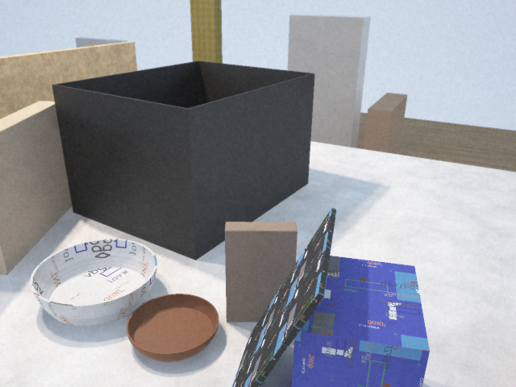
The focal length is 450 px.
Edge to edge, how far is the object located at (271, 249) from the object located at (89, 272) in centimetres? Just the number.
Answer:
8
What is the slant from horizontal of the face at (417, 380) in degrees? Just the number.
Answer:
90
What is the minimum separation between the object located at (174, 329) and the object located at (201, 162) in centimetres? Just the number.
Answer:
10
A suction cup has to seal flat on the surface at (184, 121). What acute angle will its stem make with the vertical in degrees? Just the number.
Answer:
90
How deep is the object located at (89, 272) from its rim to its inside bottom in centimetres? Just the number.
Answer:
3
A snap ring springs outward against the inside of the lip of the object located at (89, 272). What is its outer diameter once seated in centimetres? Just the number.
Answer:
13
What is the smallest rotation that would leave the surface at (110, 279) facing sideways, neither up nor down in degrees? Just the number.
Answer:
90
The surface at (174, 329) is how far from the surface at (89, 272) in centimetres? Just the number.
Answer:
16
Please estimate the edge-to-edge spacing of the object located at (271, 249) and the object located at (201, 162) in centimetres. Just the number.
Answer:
11
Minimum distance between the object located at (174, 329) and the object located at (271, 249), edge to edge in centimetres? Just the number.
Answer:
1
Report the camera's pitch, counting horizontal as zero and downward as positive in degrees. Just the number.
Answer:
24
